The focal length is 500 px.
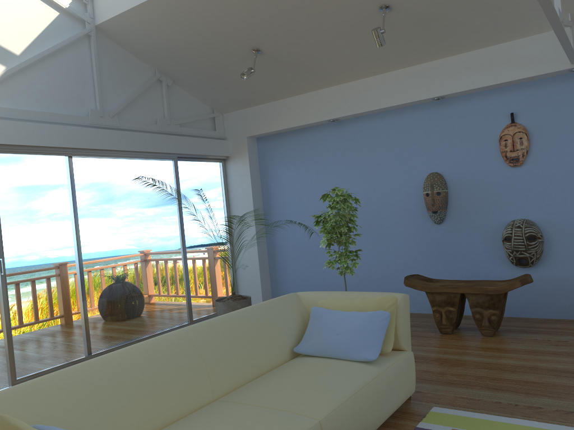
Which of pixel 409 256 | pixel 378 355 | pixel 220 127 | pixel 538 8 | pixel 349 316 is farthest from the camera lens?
pixel 220 127

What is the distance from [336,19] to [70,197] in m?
2.93

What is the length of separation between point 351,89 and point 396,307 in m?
3.12

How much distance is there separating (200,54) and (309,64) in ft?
3.74

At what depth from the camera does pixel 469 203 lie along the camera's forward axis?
4.95 metres

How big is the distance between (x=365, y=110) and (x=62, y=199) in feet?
10.3

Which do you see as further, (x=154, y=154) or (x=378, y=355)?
(x=154, y=154)

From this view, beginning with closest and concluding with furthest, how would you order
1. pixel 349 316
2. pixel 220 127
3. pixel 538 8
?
pixel 349 316, pixel 538 8, pixel 220 127

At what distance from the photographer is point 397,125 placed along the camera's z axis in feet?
17.5

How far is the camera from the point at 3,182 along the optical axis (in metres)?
4.15

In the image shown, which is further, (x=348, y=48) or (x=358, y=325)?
(x=348, y=48)

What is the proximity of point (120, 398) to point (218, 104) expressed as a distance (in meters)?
4.65

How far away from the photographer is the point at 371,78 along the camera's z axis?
524cm

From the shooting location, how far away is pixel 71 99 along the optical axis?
4746mm

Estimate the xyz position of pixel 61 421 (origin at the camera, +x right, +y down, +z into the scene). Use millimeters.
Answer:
(-846, 777, 1864)

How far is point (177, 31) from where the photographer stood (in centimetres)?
489

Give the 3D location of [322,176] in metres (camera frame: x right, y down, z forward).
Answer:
(0.42, -0.45, 5.89)

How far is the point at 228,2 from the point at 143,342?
321 centimetres

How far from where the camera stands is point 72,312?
4.57m

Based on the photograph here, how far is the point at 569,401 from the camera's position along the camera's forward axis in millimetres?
2807

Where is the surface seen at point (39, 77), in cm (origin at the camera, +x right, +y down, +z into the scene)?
(-224, -125, 450)

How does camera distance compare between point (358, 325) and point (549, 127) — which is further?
point (549, 127)

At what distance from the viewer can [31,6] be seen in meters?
4.49
